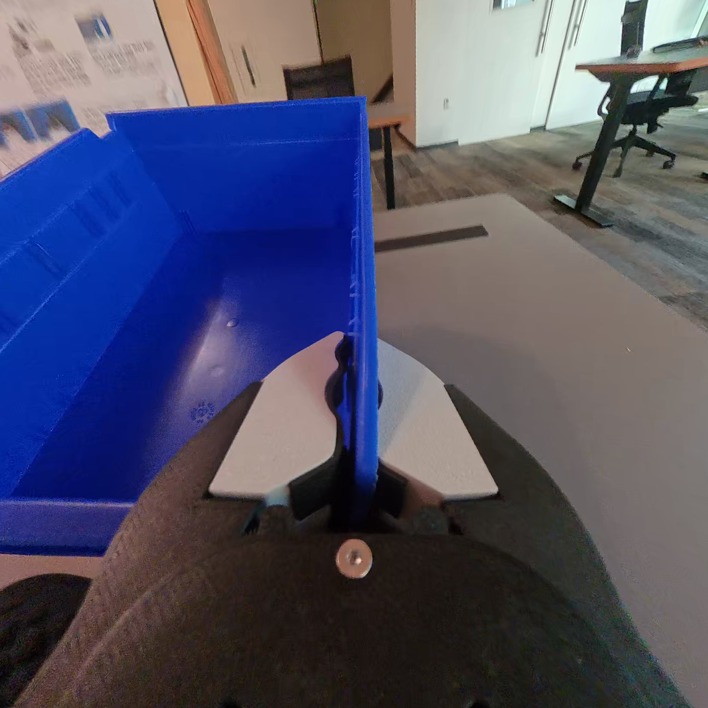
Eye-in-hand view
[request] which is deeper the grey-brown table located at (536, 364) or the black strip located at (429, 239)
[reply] The black strip
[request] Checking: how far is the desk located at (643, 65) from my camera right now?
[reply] 1.374 m
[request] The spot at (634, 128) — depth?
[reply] 2.337 m
